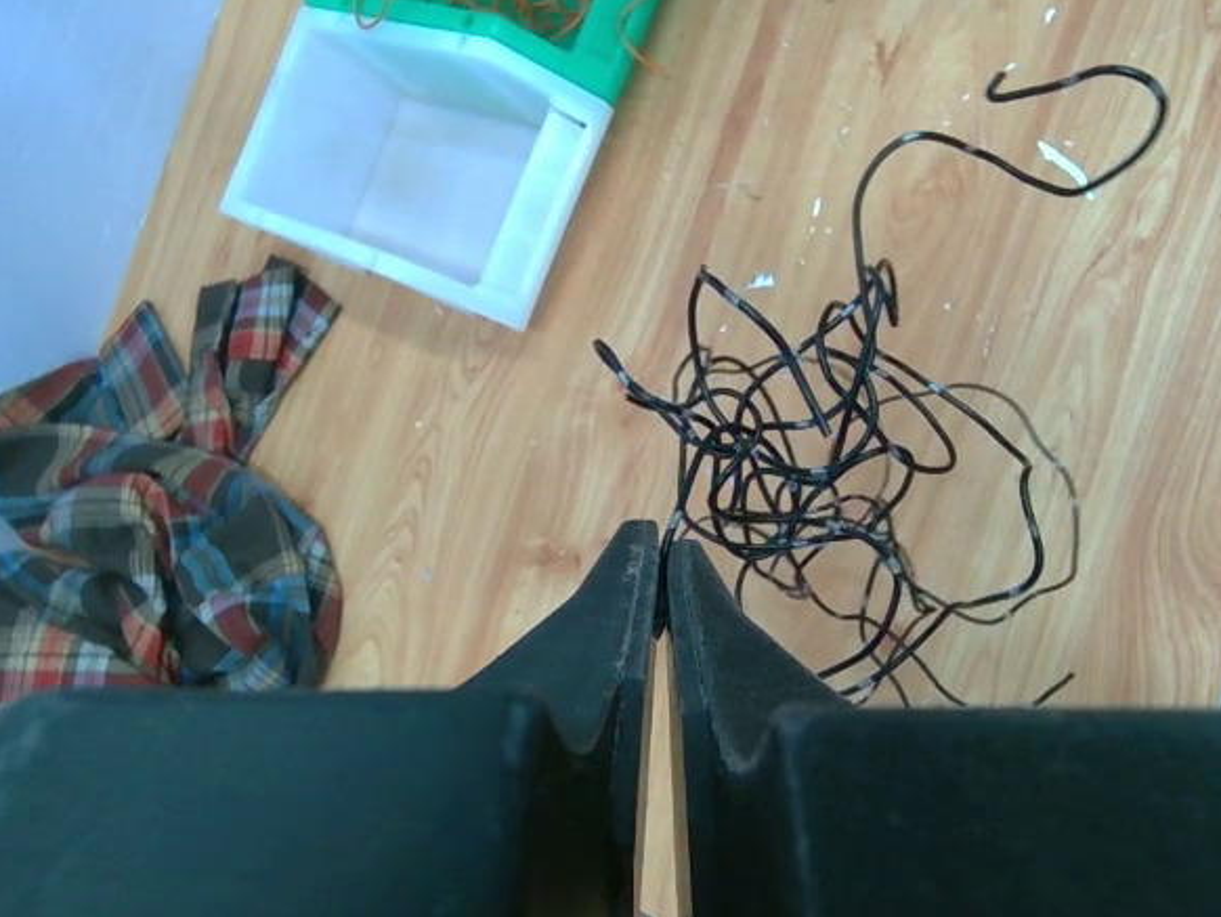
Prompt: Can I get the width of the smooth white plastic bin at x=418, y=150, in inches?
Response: 4.7

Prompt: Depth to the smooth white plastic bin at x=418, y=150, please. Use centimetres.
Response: 53.4

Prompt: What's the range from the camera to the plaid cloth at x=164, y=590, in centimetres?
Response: 52.5

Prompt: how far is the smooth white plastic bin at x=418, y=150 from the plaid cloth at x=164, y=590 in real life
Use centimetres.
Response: 29.8

